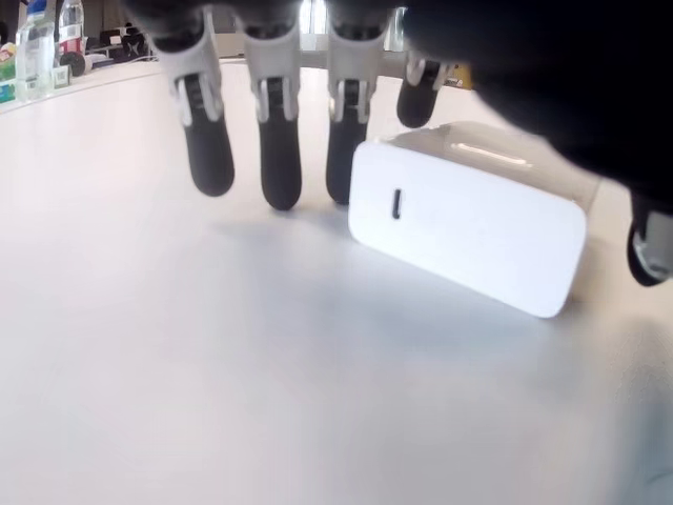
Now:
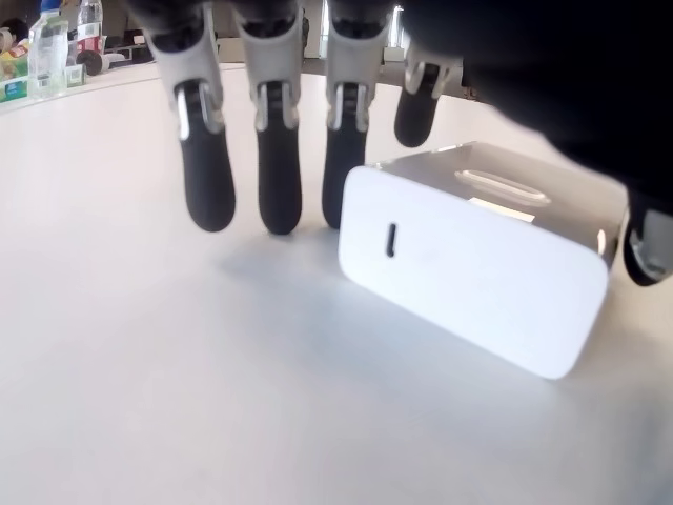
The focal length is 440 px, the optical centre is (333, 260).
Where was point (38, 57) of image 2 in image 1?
[25, 59]
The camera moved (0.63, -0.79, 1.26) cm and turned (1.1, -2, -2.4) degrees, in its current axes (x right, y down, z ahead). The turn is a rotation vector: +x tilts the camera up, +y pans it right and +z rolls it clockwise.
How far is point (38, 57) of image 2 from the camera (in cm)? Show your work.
In image 1: (25, 59)
Lens distortion: too large to triangulate
Depth by eye: about 43.4 cm
